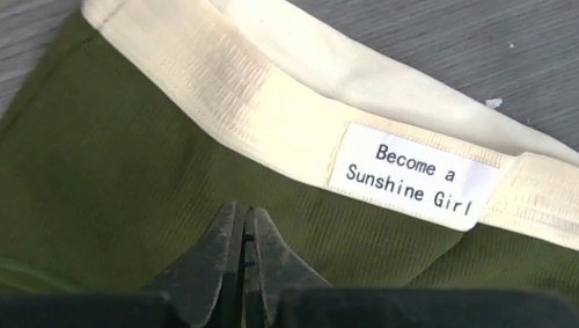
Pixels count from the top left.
Input: Report the depth value at pixel (496, 231). (in meters) Answer in JSON.
Output: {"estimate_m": 0.226}
Input: How far is pixel (539, 250) away from pixel (2, 210), in meters? Answer in JSON.
Output: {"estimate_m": 0.226}
Input: If you stretched a string from pixel (210, 28) straight to pixel (496, 231), how long would it be, in meters? Answer in JSON.
Output: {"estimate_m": 0.150}
